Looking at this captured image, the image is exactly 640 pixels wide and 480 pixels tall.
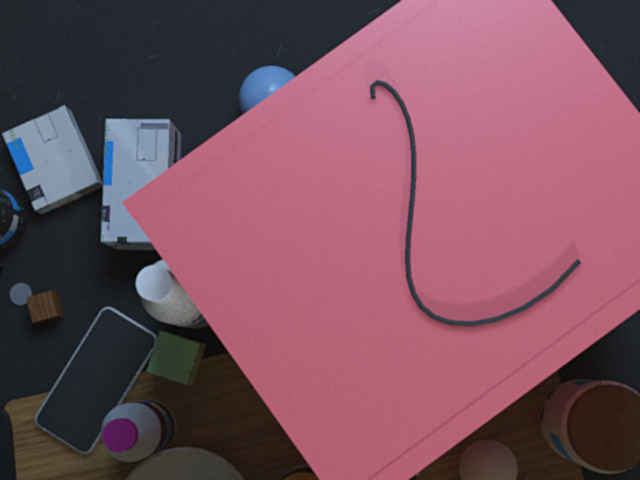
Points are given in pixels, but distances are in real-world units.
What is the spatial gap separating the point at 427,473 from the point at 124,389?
12.61 inches

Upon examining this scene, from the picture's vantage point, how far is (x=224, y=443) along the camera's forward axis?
1169 millimetres

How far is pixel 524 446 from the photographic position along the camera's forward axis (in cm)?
115.6

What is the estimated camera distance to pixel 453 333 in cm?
75.0

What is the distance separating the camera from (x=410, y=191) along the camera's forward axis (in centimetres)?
75.9

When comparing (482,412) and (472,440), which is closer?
(482,412)

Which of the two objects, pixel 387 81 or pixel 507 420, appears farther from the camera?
pixel 507 420

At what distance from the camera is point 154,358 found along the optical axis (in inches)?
44.84

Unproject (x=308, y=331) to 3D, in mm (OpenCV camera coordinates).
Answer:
(-8, 60, 754)

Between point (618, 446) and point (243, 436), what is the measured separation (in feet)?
1.24

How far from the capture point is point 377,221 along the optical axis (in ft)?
2.50

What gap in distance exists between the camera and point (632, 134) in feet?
2.49

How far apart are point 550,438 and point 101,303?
47.6 cm

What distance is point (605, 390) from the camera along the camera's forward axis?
1.01 meters

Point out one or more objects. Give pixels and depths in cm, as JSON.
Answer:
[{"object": "bottle", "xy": [138, 430], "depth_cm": 104.2}]

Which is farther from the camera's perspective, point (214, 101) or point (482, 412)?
point (214, 101)

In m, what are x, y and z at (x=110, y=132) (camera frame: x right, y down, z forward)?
(-0.208, -0.106, 1.133)

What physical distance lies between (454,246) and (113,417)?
438mm
